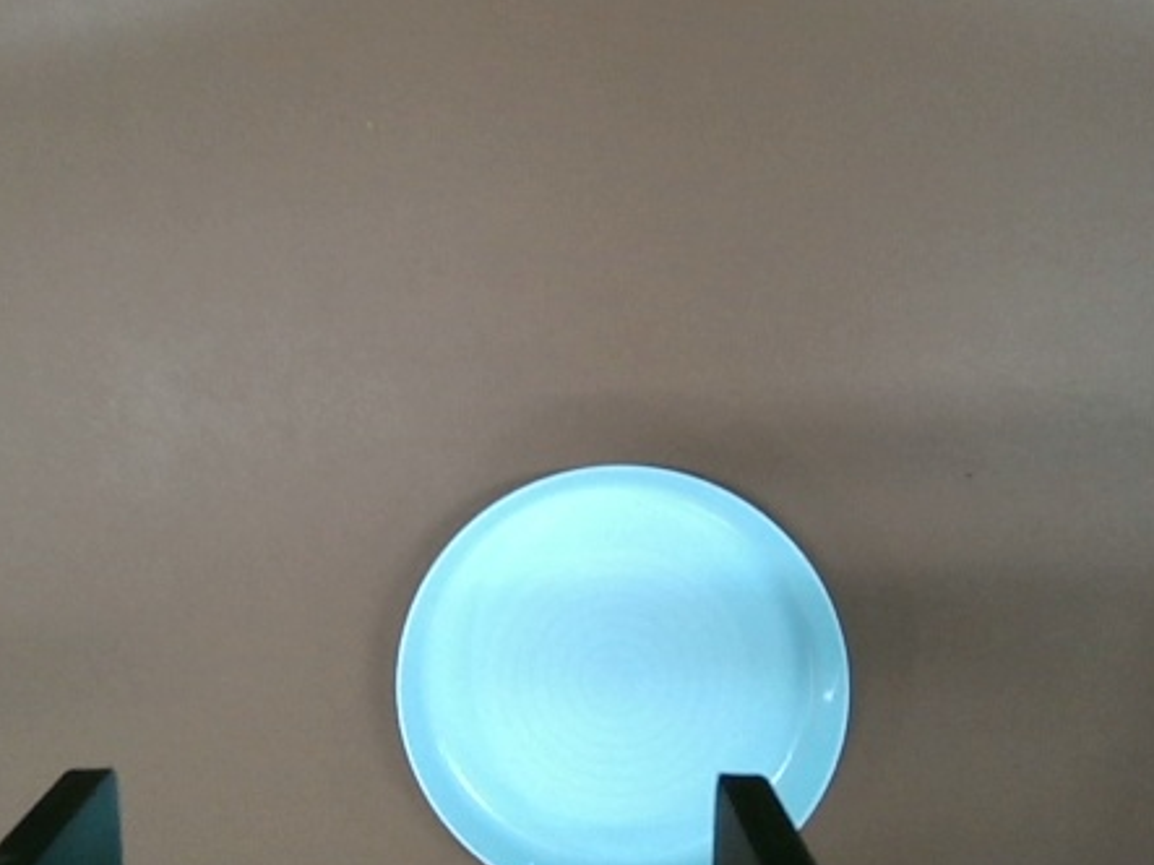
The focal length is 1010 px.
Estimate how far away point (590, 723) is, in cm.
43.1
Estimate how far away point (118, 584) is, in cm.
44.5
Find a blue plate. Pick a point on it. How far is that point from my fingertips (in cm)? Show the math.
Where the fingertips would meet: at (416, 830), depth ≈ 16.4 cm
Blue plate: at (623, 639), depth ≈ 43.0 cm
Ahead = object depth - fingertip depth = 43.0 - 16.4 = 26.6 cm
Right of the fingertips ≈ 7.2 cm
Down from the fingertips ≈ 1.9 cm
Straight-line distance = sqrt(ahead^2 + right^2 + down^2) = sqrt(26.6^2 + 7.2^2 + 1.9^2) = 27.6 cm
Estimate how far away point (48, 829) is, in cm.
12.9
